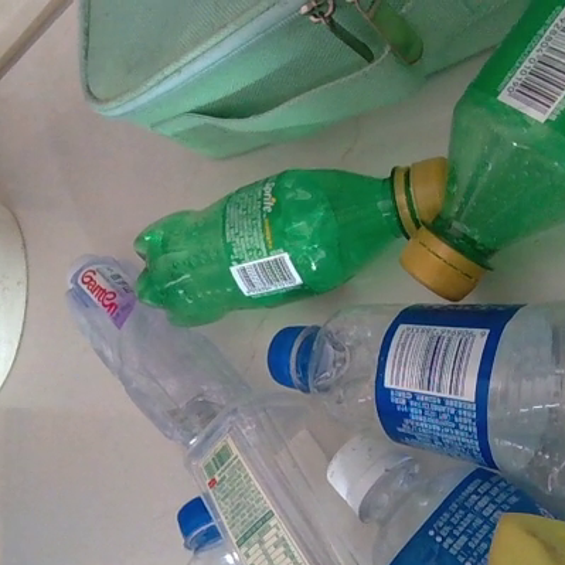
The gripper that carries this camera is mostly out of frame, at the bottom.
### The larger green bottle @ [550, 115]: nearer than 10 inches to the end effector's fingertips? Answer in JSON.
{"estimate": true}

